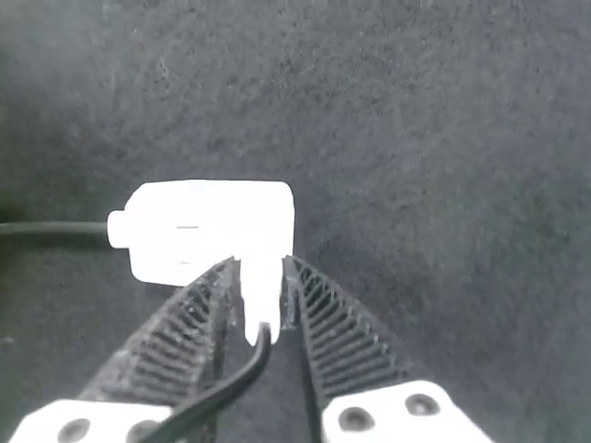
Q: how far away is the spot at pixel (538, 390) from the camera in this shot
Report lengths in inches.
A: 6.2 inches
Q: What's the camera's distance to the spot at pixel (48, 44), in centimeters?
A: 13.3 centimeters
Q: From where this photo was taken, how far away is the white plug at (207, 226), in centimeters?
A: 12.2 centimeters
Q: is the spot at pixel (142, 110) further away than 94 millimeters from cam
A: yes
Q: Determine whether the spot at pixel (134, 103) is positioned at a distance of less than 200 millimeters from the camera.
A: yes
